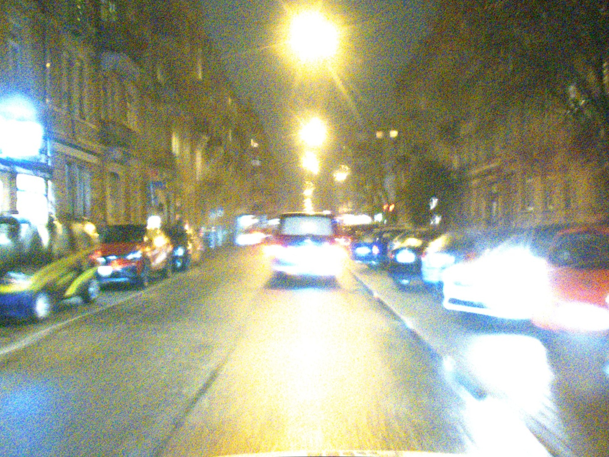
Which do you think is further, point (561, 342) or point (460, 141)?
point (460, 141)

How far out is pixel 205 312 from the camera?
11.3 m

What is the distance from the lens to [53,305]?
9.88 m

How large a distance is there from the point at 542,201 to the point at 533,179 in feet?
4.76

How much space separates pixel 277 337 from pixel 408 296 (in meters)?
5.62

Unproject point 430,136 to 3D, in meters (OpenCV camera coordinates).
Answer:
(12.18, -8.40, 58.88)

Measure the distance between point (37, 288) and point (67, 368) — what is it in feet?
10.6

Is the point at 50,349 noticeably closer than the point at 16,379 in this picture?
No

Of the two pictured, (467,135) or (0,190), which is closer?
(0,190)

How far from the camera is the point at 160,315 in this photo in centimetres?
1101

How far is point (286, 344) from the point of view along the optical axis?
27.5 ft

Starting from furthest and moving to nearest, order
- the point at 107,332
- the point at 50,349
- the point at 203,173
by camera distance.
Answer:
the point at 203,173, the point at 107,332, the point at 50,349

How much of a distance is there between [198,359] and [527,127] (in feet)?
99.1

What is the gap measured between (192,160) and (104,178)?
19.7 metres

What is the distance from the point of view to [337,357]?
7543mm

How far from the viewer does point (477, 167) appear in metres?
42.4

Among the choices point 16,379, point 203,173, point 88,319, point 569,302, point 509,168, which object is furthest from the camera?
point 203,173

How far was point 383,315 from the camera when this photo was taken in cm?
1082

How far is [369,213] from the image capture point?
3074 inches

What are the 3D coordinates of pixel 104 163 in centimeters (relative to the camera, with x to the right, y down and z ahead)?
(-798, -244, 2474)

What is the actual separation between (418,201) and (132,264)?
108ft

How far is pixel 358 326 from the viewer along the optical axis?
9987 millimetres

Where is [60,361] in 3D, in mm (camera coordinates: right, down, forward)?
(-2814, 1467, 7202)
